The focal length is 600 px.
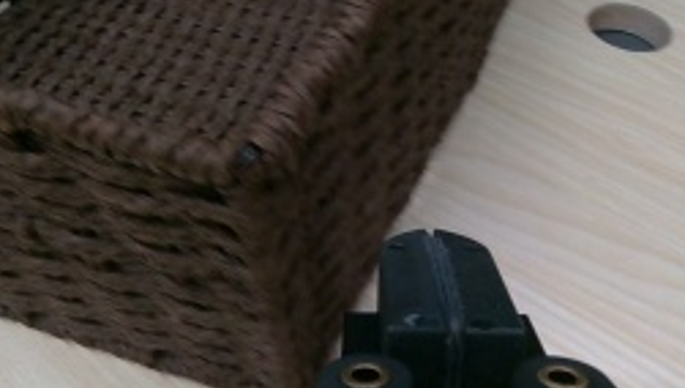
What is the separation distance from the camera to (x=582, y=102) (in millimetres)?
307

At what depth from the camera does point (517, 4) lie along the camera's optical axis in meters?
0.367

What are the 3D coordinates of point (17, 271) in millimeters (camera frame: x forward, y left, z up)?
(190, 102, -25)

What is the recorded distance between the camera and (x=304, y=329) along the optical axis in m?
0.178

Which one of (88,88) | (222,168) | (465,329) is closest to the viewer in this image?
(465,329)

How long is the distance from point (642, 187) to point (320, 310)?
171mm

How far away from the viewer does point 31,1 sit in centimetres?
35.4

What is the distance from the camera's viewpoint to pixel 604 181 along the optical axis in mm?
271

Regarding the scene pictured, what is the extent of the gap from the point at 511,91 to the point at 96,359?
0.233 metres

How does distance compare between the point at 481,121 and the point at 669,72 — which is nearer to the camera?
the point at 481,121

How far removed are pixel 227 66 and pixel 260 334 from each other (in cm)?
18.6

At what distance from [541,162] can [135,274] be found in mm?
193

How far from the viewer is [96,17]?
0.346 m

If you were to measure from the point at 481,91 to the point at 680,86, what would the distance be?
0.110 m

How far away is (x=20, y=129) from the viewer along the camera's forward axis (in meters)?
0.133

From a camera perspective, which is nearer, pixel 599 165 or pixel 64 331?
pixel 64 331

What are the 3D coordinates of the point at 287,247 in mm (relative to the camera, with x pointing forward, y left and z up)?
(149, 13, -13)

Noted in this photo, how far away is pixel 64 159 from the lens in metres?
0.135

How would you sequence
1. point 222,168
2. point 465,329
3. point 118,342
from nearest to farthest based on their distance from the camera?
point 465,329 → point 222,168 → point 118,342

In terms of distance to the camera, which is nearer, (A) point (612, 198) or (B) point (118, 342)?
(B) point (118, 342)

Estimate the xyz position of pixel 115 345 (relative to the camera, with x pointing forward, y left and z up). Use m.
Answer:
(0.207, 0.079, -0.053)

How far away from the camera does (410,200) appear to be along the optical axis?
0.264 m

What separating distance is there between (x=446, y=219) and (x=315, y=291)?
3.83 inches
